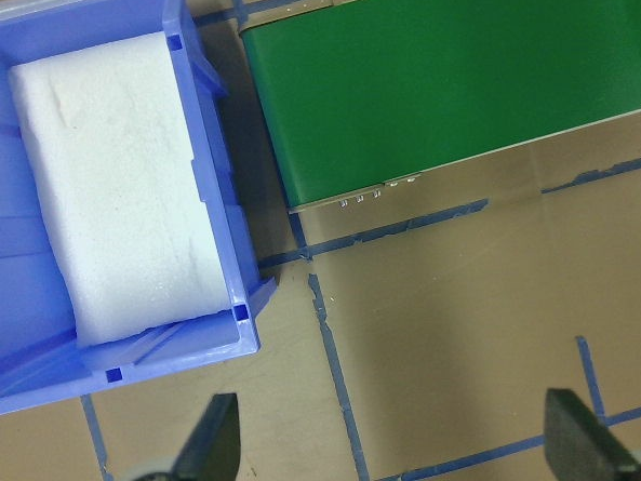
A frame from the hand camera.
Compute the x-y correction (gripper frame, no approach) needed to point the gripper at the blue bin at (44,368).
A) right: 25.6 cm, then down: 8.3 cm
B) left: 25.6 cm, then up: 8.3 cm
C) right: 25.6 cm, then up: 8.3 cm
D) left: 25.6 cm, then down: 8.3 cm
D
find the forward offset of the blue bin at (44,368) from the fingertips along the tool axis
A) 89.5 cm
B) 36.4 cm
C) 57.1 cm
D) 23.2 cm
D
